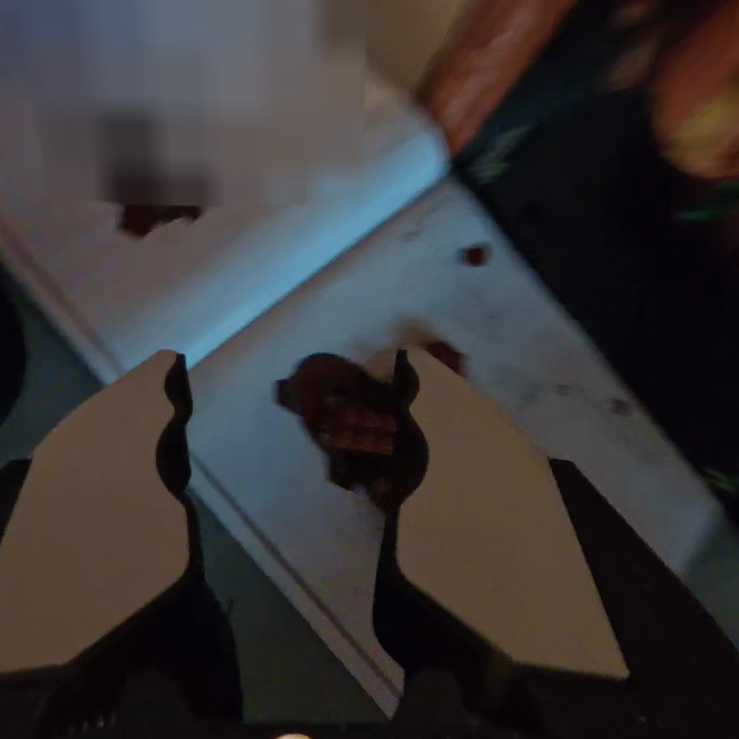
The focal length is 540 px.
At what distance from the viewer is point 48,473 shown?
0.080 metres

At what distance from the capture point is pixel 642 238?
0.719 feet

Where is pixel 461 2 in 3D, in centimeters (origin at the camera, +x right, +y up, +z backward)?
(4.3, 18.7, -30.0)

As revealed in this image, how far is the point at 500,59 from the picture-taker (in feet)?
0.721

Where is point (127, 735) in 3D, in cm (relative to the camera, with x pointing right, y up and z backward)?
(-2.3, -3.5, -4.7)

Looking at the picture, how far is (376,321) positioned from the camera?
0.231 meters

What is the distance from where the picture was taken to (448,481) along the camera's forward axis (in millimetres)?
88

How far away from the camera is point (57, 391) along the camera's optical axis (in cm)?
18.0

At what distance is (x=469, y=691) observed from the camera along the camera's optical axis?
0.066 metres

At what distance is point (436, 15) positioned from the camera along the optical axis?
291 millimetres

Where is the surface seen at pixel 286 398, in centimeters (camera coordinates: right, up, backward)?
(-3.5, -1.3, -20.9)

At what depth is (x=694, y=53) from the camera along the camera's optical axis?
17.7cm
